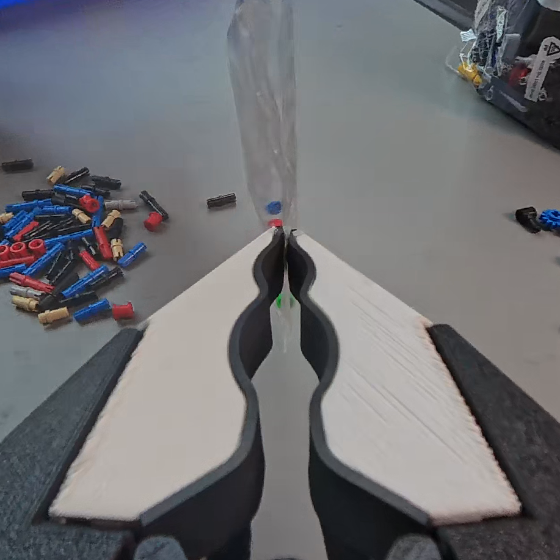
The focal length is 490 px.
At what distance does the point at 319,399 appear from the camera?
0.082 metres

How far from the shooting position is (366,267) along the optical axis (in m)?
0.248

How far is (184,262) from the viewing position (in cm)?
24.9

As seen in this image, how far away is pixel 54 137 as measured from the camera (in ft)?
1.045

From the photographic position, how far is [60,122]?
330 millimetres
